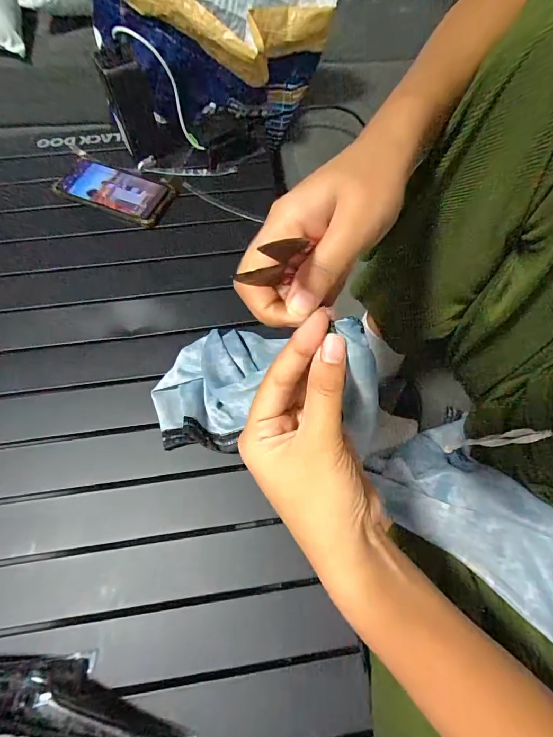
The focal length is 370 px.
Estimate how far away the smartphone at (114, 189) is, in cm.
54.8
